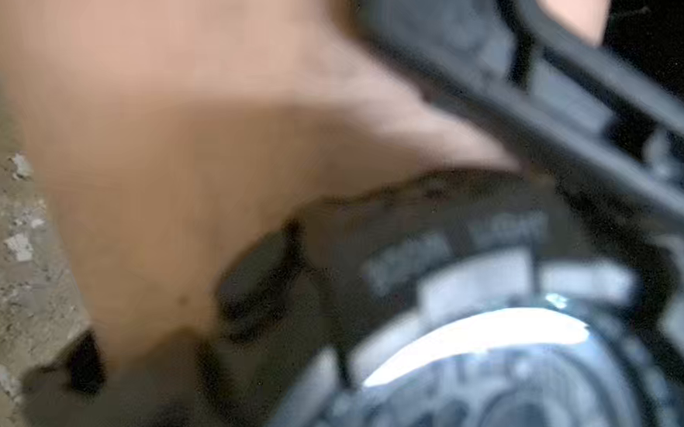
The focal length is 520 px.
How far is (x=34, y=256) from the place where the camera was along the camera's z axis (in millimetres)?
153

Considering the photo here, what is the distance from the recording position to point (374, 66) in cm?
5.0

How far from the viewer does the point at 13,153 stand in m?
0.15

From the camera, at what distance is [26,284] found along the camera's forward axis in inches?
5.95
